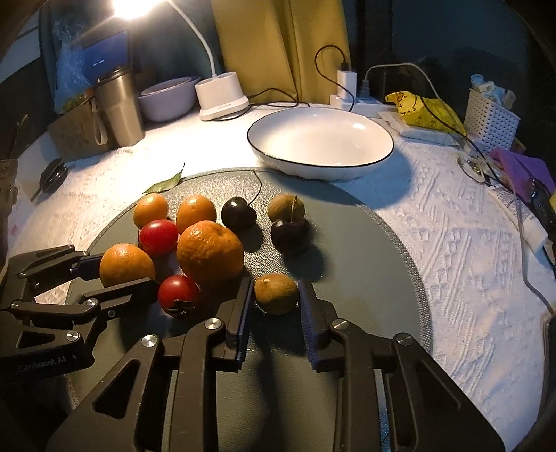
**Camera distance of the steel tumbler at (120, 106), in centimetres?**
27

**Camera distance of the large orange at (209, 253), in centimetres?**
12

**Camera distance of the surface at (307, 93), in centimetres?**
39

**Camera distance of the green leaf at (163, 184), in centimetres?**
23

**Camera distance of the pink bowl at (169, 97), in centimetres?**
33

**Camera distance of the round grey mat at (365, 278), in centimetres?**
14

